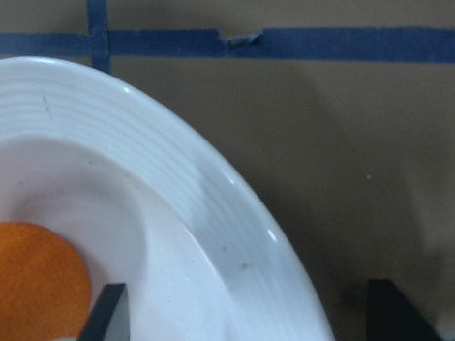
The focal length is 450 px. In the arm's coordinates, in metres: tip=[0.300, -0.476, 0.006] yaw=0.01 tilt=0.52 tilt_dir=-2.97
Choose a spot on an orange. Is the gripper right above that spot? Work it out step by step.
Orange: at (4, 289)
Spot straight below the gripper: (259, 281)
Error right in the picture: about -0.082 m
Error up in the picture: about 0.000 m
Picture right, in the arm's axes = (cos(yaw), sin(yaw)) = (cos(0.01), sin(0.01)) = (1.000, 0.010)
Picture up, in the arm's axes = (-sin(yaw), cos(yaw)) = (-0.010, 1.000)
Move = error right * picture right + error up * picture up = -0.082 * (1.000, 0.010) + 0.000 * (-0.010, 1.000) = (-0.082, -0.001) m
New position = tip + move = (0.300, -0.476) + (-0.082, -0.001) = (0.218, -0.477) m
Distance to move = sqrt((-0.082)^2 + (-0.001)^2) = 0.082 m
Lined up (within 0.02 m)? 0.082 >= 0.02, so no
